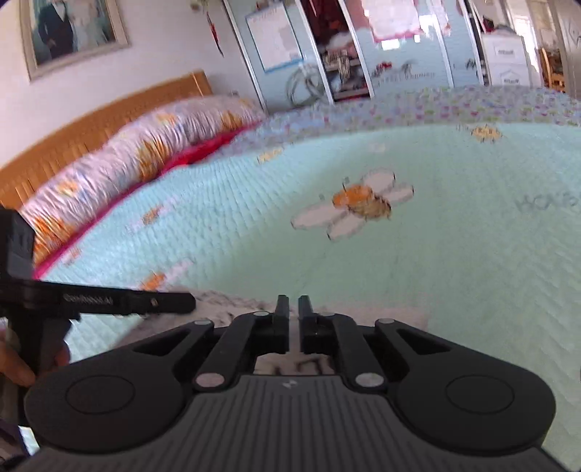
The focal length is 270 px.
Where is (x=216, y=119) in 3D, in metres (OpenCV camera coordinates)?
(-0.388, -0.603, 1.257)

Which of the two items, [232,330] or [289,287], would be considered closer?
[232,330]

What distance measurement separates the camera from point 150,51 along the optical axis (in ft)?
4.548

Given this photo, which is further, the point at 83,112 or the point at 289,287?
the point at 83,112

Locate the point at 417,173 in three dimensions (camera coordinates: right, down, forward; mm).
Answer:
(205, -107, 406)

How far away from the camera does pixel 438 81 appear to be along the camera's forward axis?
1638 millimetres

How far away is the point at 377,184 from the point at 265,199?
20.5 cm

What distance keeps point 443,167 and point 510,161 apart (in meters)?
0.133

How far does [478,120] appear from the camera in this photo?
0.549 m

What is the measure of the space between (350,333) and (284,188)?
455 millimetres

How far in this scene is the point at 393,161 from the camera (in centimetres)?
46.9

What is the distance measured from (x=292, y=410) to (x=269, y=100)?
273.8 cm

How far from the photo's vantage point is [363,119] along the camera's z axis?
0.837 m

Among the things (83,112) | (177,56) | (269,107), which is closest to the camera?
(83,112)

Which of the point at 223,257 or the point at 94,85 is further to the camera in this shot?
the point at 94,85

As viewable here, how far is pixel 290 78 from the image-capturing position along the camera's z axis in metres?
2.185

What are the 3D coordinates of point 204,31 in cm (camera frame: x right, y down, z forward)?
(-75.7, -177.1, 173.3)

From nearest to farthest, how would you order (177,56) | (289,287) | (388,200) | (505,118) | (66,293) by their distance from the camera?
(66,293), (289,287), (388,200), (505,118), (177,56)

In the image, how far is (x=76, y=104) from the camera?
1.049 meters

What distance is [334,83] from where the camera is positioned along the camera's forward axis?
2.126m

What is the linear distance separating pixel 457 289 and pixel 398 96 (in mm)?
1133

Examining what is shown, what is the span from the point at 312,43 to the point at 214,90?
0.931 meters

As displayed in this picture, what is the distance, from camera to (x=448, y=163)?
40.1cm
